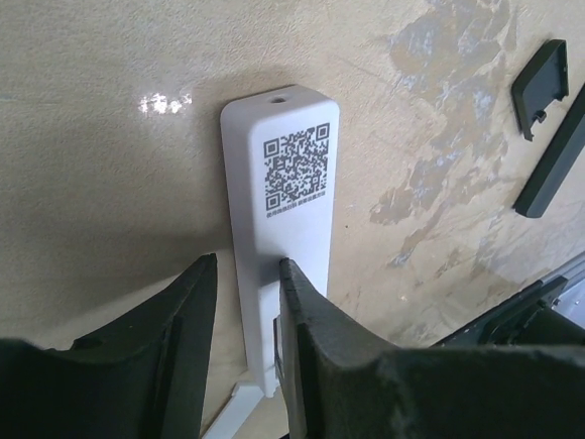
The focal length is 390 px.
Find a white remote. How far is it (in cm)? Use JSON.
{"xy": [278, 133], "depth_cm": 11.6}
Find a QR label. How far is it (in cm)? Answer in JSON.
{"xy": [297, 155], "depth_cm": 12.4}
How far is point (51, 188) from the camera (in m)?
0.11
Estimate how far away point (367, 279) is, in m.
0.24
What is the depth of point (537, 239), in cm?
40.4
